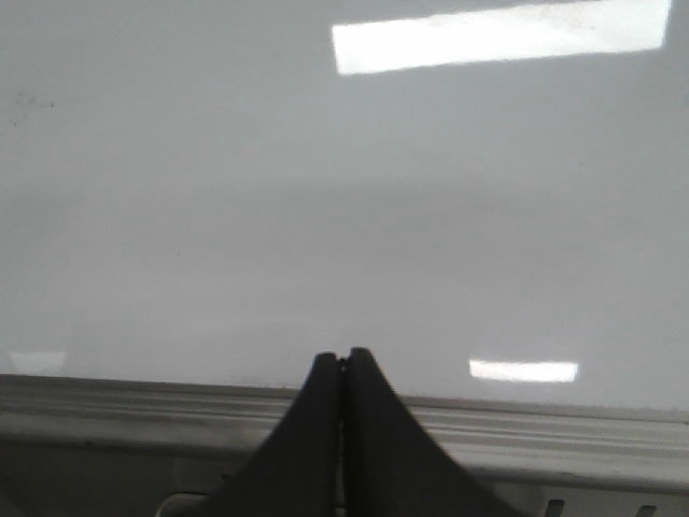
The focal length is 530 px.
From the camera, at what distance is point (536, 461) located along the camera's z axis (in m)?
0.156

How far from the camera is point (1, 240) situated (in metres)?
0.190

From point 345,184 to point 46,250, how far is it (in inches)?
4.25

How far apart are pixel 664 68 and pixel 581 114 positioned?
28 mm

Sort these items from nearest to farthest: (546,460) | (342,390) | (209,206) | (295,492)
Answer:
(295,492)
(342,390)
(546,460)
(209,206)

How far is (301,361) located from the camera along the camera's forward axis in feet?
0.589

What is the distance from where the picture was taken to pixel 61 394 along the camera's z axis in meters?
0.183

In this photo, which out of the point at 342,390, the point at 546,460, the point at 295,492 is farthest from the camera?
the point at 546,460

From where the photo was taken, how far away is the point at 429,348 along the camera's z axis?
17.6 cm

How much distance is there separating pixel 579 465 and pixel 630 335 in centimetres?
4.5

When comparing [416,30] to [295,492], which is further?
[416,30]

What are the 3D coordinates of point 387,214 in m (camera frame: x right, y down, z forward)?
(0.013, -0.011, 0.176)

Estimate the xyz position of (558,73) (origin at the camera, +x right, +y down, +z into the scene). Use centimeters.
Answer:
(6.6, -5.5, 16.8)

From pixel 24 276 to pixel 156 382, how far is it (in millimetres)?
61

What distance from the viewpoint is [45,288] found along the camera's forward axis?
0.187 meters

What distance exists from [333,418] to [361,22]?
0.447 feet

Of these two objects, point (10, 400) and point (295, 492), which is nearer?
point (295, 492)

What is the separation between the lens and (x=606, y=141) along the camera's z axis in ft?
0.551

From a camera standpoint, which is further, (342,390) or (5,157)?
(5,157)

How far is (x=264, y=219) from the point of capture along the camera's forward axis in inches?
7.08

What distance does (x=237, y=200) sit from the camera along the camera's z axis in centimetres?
18.1

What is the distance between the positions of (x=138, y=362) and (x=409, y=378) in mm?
95

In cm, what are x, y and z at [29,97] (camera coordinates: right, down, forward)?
(-11.5, -5.4, 19.2)
